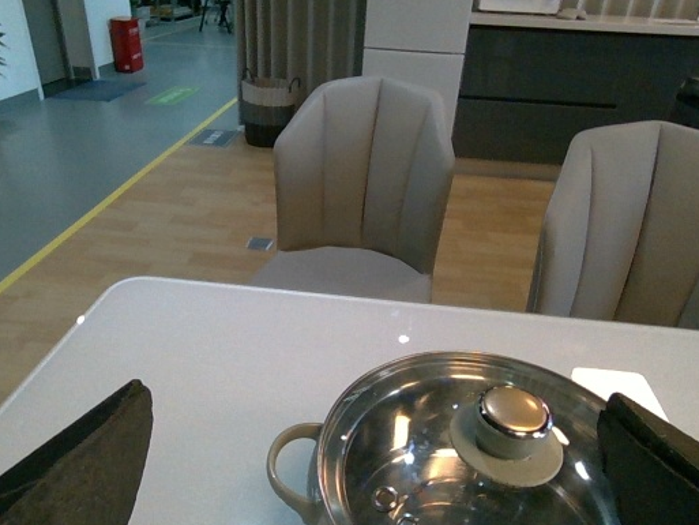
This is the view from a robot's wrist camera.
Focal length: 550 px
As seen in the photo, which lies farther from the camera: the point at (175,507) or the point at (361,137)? the point at (361,137)
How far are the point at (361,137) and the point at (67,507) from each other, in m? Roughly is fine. Estimated: 1.43 metres.
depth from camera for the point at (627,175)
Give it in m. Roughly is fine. I'd say 1.11 metres.
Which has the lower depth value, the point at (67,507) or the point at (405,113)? The point at (67,507) is in front.
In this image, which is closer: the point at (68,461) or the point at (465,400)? The point at (68,461).
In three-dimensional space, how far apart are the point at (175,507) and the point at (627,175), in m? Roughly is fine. Estimated: 1.03 metres.
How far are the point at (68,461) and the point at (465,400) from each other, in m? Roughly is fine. Roughly 0.40 metres in a straight line.
